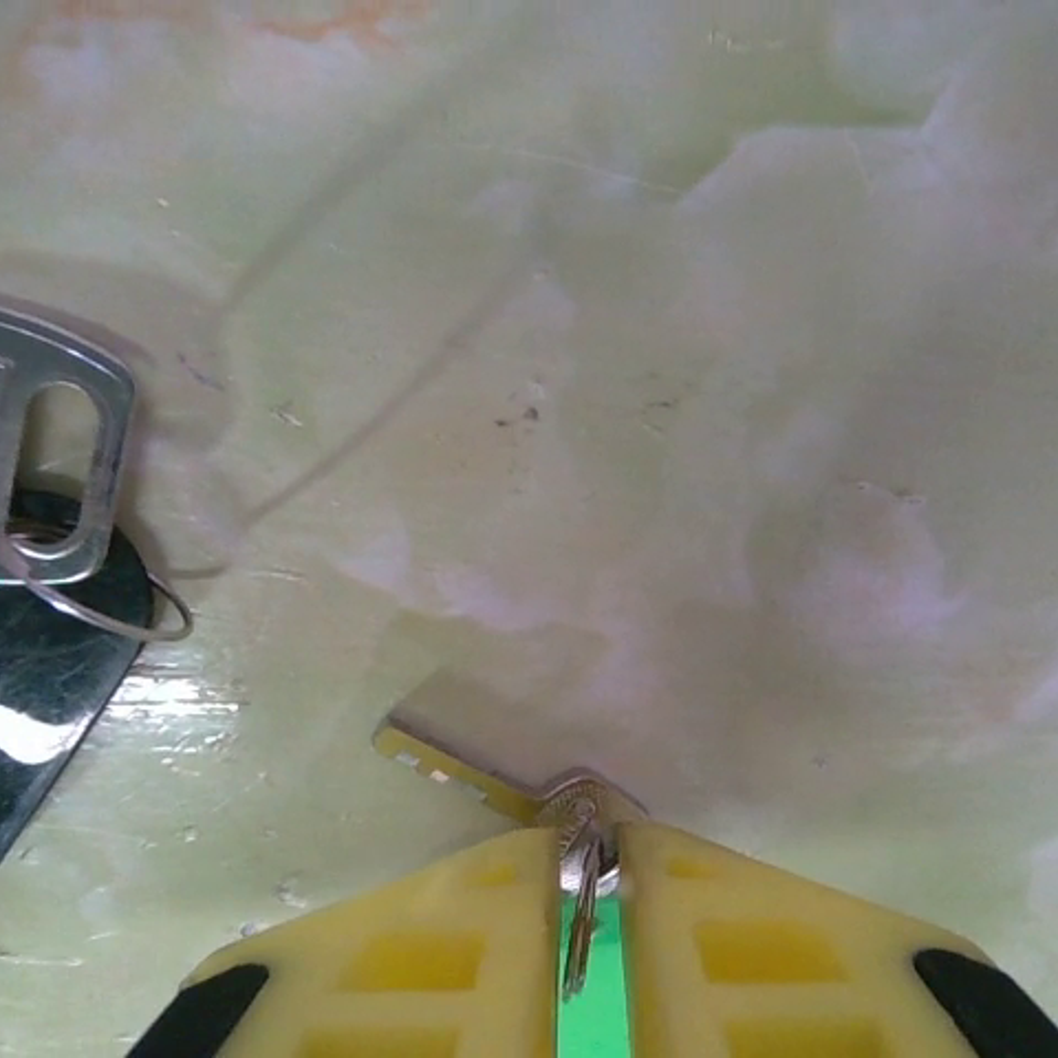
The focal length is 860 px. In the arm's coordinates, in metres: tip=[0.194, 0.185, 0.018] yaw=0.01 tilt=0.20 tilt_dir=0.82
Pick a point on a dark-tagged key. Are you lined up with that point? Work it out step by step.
Dark-tagged key: pixel (3, 452)
Where the gripper would land: (579, 818)
Error right in the picture: about -0.053 m
Error up in the picture: about 0.048 m
Picture right, in the arm's axes = (cos(yaw), sin(yaw)) = (cos(0.01), sin(0.01)) = (1.000, 0.010)
Picture up, in the arm's axes = (-sin(yaw), cos(yaw)) = (-0.010, 1.000)
Move = error right * picture right + error up * picture up = -0.053 * (1.000, 0.010) + 0.048 * (-0.010, 1.000) = (-0.053, 0.047) m
Goal = tip + move = (0.194, 0.185) + (-0.053, 0.047) = (0.141, 0.232) m
Distance to move = sqrt((-0.053)^2 + 0.047^2) = 0.071 m
Lined up (within 0.02 m)? 0.071 >= 0.02, so no
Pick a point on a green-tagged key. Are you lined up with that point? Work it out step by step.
Green-tagged key: pixel (441, 757)
Where the gripper would land: (579, 818)
Error right in the picture: about -0.016 m
Error up in the picture: about 0.010 m
Picture right, in the arm's axes = (cos(yaw), sin(yaw)) = (cos(0.01), sin(0.01)) = (1.000, 0.010)
Picture up, in the arm's axes = (-sin(yaw), cos(yaw)) = (-0.010, 1.000)
Move = error right * picture right + error up * picture up = -0.016 * (1.000, 0.010) + 0.010 * (-0.010, 1.000) = (-0.016, 0.010) m
Goal = tip + move = (0.194, 0.185) + (-0.016, 0.010) = (0.178, 0.195) m
Distance to move = sqrt((-0.016)^2 + 0.010^2) = 0.019 m
Lined up (within 0.02 m)? 0.019 < 0.02, so yes
